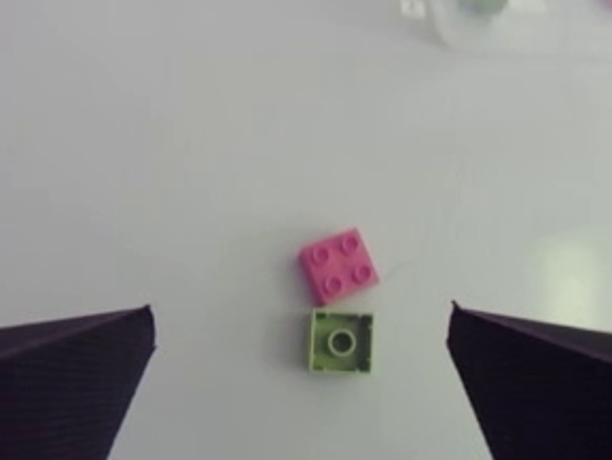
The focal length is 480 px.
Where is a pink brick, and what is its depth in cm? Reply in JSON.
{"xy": [335, 261], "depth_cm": 24.2}
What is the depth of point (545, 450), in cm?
6.4
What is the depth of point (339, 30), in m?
0.310
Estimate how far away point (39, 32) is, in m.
0.290
